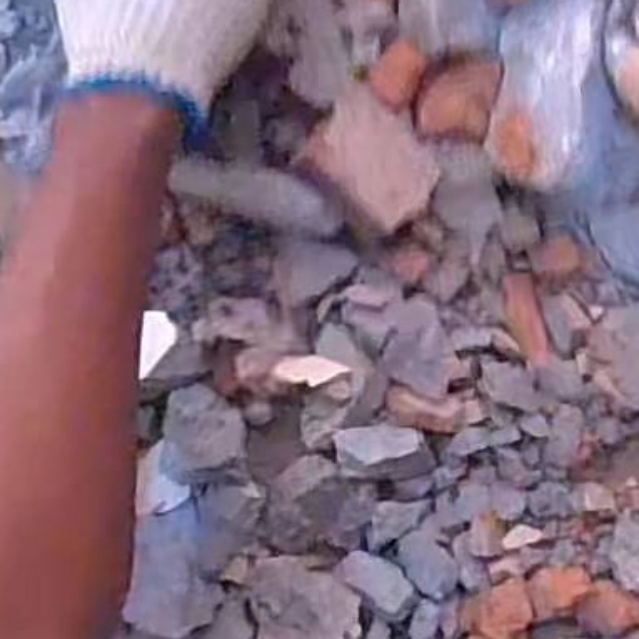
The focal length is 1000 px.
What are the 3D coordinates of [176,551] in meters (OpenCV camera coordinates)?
(-0.072, 0.116, 0.522)

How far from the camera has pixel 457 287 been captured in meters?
0.490

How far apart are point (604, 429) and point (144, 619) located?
0.825ft

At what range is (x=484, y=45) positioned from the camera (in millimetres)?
458

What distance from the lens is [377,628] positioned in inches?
20.11

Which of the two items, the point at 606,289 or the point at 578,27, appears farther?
the point at 606,289

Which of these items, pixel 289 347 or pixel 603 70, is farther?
pixel 289 347

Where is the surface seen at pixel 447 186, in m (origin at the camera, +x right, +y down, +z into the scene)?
(0.063, -0.066, 0.483)

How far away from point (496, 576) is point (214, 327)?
18.6cm

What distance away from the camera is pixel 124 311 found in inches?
14.33

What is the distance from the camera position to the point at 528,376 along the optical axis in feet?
1.598

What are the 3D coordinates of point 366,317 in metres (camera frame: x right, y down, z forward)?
(0.023, -0.001, 0.476)

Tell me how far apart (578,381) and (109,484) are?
9.45 inches

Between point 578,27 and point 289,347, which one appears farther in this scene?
point 289,347

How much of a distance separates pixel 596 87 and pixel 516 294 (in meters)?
0.109

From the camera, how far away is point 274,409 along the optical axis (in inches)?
20.46

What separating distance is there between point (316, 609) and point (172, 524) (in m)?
0.089

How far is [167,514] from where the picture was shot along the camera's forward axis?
1.721 feet

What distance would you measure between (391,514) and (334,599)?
0.047 meters

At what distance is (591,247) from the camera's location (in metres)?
0.476

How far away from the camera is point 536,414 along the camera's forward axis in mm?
486
